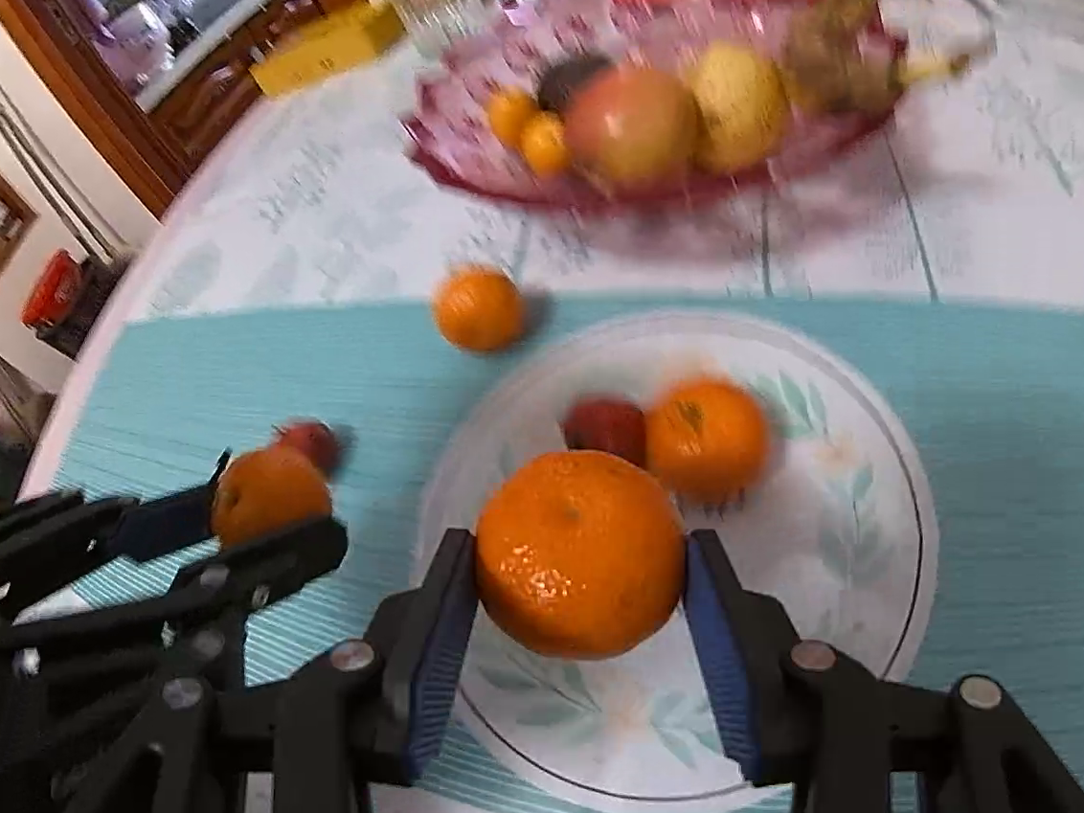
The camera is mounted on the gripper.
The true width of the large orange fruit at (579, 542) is 4.2 cm.
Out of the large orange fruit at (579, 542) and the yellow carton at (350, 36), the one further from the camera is the yellow carton.
